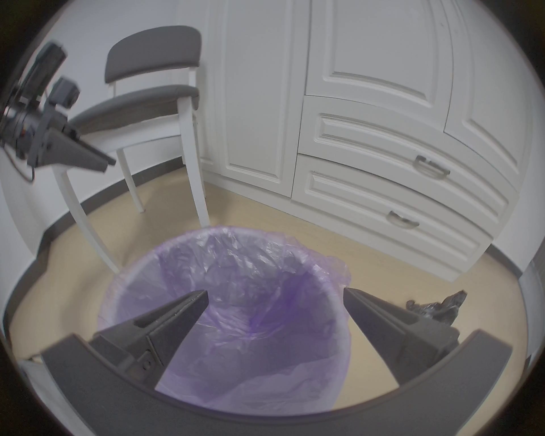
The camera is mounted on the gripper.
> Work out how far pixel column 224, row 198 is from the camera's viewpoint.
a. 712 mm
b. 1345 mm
a
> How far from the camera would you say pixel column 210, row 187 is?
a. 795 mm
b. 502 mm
a
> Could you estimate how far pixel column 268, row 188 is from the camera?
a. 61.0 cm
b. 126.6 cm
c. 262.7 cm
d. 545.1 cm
a
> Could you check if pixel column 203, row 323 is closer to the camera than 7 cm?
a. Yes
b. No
b
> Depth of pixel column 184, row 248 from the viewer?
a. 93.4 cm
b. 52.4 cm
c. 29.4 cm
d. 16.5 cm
d
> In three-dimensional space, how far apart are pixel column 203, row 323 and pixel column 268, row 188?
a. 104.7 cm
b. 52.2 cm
b
